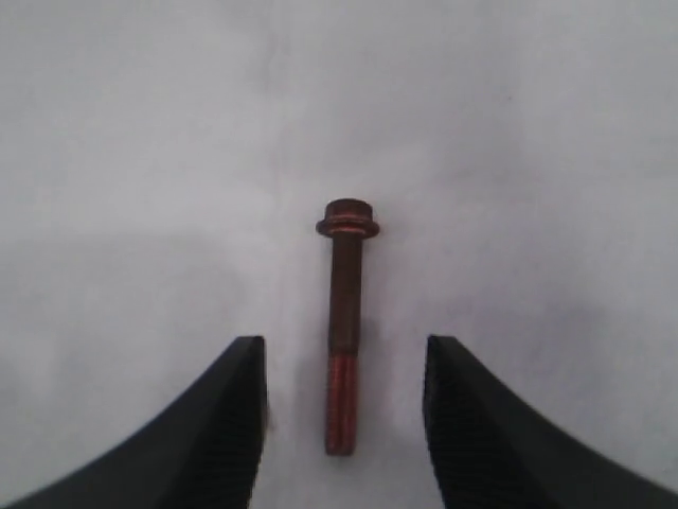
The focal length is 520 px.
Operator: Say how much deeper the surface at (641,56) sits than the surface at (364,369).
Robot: 1.2 inches
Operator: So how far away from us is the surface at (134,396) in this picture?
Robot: 6.6 inches
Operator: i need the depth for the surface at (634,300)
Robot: 6.4 inches
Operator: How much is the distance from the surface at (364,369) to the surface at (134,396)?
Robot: 2.9 inches
